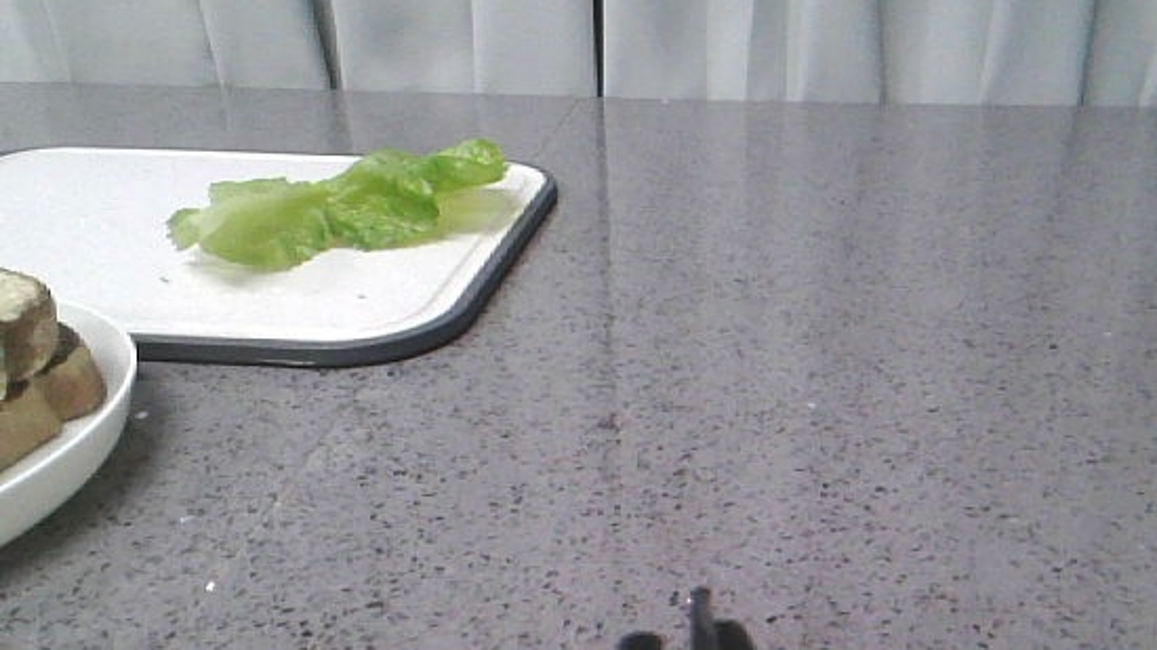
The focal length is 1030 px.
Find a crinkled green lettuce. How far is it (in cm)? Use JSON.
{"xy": [386, 202], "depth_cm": 44.8}
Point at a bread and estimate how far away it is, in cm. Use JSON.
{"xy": [53, 386], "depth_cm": 29.6}
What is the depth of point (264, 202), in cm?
42.7
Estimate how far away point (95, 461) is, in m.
0.278
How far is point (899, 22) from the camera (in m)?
0.704
